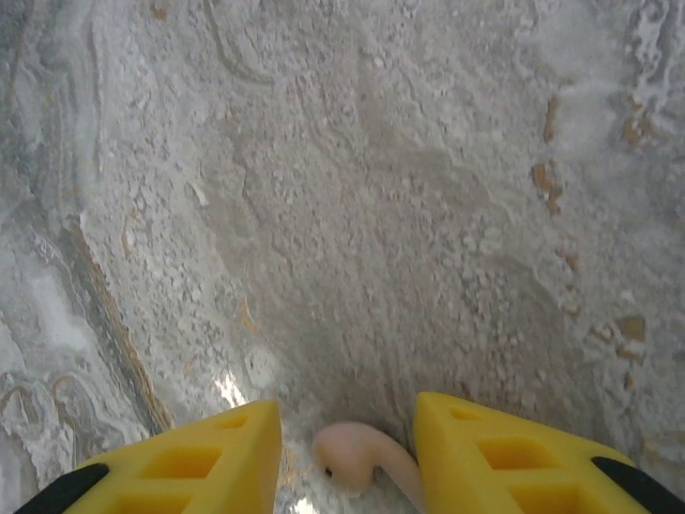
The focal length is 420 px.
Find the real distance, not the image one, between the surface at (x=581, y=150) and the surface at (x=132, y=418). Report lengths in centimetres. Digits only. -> 14.0
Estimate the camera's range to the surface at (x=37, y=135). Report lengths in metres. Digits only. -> 0.154
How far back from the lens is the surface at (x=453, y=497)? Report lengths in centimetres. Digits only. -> 6.6
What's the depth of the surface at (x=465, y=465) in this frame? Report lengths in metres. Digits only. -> 0.062
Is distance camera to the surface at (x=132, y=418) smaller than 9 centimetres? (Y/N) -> N
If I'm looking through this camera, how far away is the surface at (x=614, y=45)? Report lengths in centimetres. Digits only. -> 8.9
